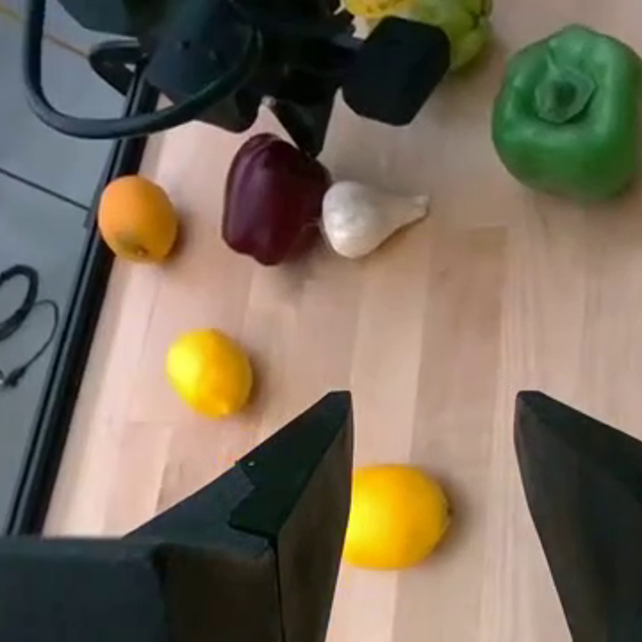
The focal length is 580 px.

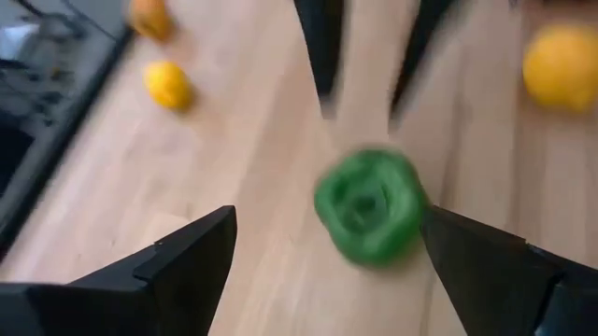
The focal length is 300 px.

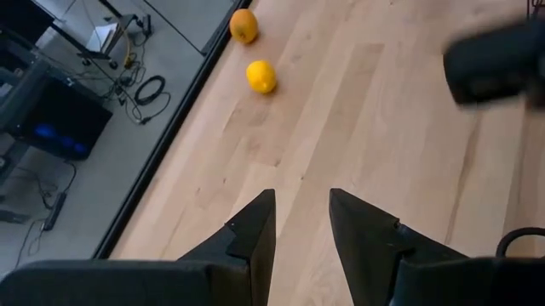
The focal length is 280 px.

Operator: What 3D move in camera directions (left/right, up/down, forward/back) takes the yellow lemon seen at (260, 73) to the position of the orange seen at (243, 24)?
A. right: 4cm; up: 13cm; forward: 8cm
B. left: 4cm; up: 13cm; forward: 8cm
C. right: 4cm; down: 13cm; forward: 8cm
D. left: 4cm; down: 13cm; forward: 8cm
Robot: B
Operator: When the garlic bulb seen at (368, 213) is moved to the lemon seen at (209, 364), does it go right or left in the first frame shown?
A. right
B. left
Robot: B
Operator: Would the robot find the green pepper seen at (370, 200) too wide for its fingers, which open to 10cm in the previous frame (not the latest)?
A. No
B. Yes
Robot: A
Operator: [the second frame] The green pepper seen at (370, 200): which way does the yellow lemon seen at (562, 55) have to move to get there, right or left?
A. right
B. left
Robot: B
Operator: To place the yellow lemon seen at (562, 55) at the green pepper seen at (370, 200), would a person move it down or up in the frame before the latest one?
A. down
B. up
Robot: A
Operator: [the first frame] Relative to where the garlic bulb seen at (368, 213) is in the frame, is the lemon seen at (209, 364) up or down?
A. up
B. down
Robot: B
